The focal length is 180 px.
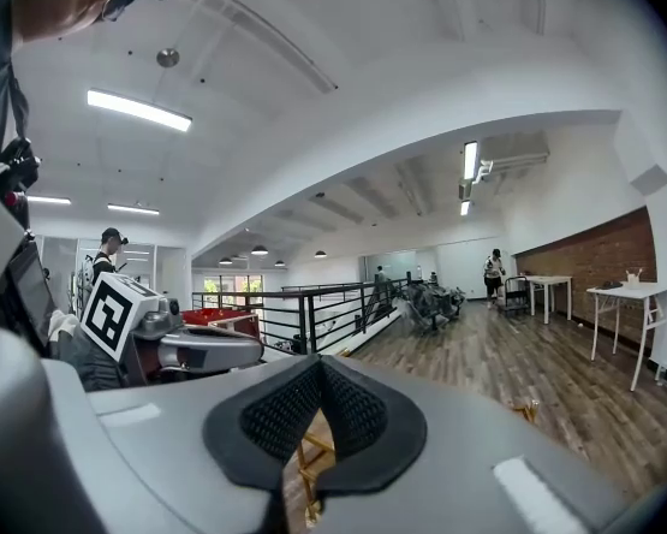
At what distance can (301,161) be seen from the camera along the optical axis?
1995mm

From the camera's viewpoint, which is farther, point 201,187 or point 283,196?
point 201,187

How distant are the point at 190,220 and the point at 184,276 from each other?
1.647m

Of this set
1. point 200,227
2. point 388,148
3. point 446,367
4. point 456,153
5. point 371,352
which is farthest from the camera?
point 200,227

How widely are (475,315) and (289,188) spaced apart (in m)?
4.738

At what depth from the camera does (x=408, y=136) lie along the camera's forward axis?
1261mm

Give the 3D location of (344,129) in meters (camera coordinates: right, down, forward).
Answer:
(0.131, -1.459, 1.646)

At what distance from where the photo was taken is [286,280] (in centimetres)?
558.3

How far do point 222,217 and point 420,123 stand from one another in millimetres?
3664

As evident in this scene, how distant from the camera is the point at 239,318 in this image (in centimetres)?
183.8

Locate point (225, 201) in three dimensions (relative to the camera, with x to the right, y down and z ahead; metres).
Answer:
(-2.251, -1.376, 3.288)

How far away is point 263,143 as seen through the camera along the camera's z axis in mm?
2495

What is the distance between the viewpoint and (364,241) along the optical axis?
6.090 m

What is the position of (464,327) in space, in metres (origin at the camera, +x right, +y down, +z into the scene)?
(2.527, 1.165, 2.996)

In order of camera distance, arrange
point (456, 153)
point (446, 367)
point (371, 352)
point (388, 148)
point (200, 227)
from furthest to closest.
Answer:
point (200, 227), point (456, 153), point (371, 352), point (446, 367), point (388, 148)

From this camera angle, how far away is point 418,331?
3.243 metres

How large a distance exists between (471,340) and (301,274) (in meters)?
4.638

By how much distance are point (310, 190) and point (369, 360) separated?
227.1 centimetres

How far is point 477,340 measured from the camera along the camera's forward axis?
7.467 ft

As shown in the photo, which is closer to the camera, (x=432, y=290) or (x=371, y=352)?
(x=371, y=352)

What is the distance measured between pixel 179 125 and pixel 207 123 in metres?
1.140

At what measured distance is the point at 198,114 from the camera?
1.809 meters

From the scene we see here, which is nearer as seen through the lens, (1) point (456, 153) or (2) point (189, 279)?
(1) point (456, 153)
